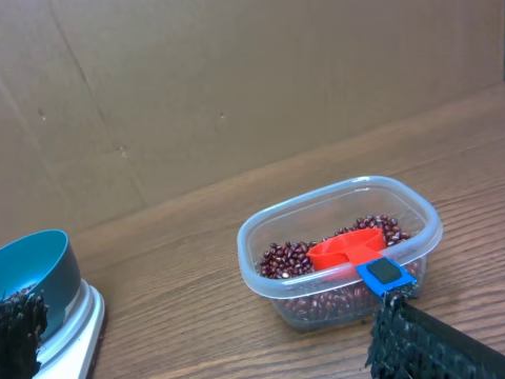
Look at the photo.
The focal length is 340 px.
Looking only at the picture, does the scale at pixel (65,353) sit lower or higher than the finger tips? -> lower
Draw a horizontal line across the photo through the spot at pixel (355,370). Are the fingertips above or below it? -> above
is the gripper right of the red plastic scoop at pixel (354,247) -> nope
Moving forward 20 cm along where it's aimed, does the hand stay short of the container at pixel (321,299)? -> nope
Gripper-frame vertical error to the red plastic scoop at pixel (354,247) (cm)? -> down by 7.9 cm
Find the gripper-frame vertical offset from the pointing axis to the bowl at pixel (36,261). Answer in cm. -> down by 19.8 cm
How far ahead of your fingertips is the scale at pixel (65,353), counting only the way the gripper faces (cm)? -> 16.8 cm
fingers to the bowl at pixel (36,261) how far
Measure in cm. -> 41.8 cm
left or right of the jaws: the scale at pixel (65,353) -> left
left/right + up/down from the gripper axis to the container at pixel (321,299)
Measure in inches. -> right by 3.2 in / down by 4.4 in
